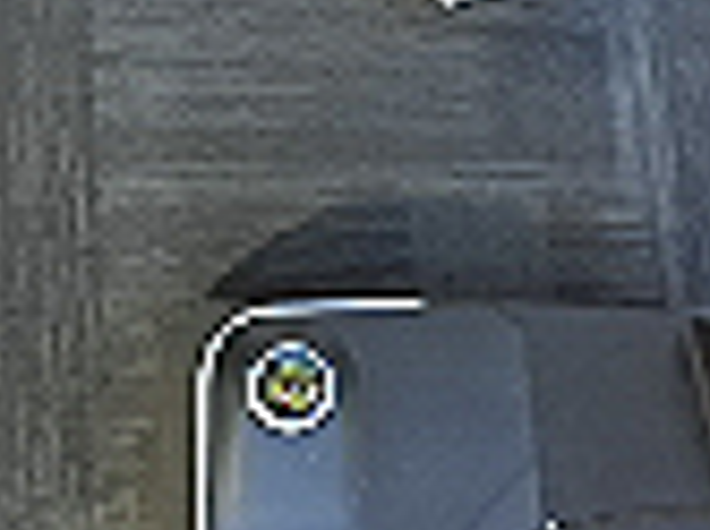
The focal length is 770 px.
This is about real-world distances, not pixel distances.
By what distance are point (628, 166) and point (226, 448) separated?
67.5 centimetres

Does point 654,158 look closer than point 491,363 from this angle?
No

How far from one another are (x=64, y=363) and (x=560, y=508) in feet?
1.511

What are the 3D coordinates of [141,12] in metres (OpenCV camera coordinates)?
(-0.214, -0.253, 0.797)

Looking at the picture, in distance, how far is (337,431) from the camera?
489 millimetres

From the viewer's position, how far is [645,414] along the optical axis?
0.599 m

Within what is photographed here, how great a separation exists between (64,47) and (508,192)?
1.614 ft

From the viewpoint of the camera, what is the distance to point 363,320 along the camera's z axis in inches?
20.49

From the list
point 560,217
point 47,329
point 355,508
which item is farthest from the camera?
point 560,217

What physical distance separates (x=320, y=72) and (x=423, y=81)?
0.392 ft

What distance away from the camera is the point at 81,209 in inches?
29.35

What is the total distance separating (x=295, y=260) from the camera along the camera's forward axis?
79.7cm

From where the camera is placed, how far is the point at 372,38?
0.870 metres

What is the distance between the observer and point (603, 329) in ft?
2.041

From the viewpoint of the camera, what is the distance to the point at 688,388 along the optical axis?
2.037 ft

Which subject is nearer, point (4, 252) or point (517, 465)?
point (517, 465)

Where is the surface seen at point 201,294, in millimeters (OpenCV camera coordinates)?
(-152, 30, 766)

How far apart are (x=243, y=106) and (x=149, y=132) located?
100mm

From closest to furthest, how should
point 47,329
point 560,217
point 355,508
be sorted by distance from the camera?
1. point 355,508
2. point 47,329
3. point 560,217

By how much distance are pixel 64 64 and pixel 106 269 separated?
8.07 inches

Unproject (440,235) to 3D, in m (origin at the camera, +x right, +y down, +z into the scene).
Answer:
(0.095, -0.033, 0.851)

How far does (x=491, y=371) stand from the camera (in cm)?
53.5

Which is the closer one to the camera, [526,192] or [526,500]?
[526,500]
